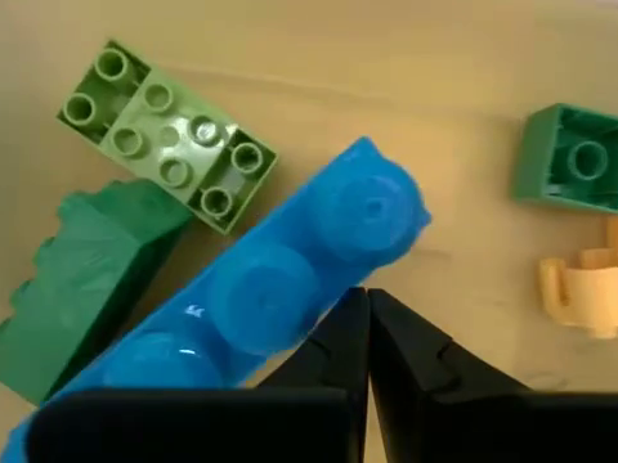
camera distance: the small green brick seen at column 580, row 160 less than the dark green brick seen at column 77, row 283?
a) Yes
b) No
b
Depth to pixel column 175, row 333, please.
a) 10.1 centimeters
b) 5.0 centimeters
a
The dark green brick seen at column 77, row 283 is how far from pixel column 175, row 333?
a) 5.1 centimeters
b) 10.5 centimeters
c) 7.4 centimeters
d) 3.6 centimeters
d
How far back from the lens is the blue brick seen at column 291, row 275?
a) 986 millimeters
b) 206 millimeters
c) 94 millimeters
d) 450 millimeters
c
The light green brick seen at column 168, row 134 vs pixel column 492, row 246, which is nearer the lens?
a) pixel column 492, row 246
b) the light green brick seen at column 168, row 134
b
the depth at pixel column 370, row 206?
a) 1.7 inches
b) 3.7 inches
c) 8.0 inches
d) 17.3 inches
b
